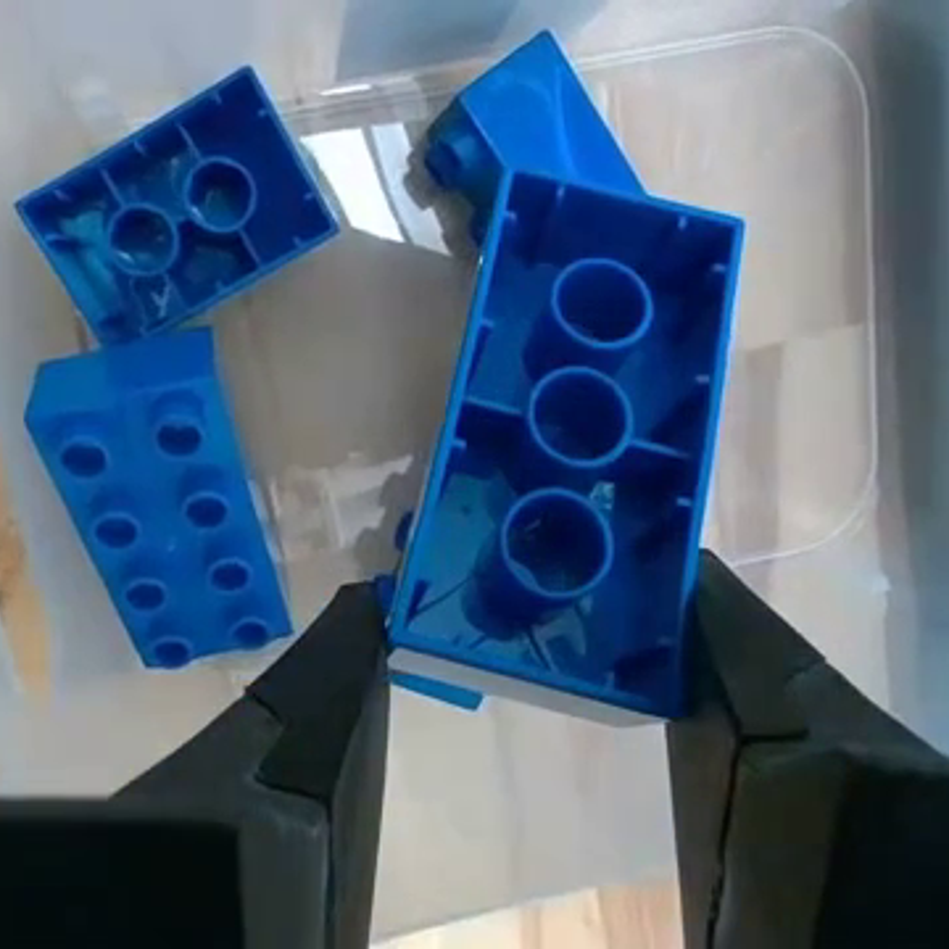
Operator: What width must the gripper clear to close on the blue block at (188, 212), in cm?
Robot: 3.1 centimetres
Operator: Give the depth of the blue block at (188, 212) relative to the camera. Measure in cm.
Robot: 15.0 centimetres
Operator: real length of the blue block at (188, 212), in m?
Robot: 0.047 metres
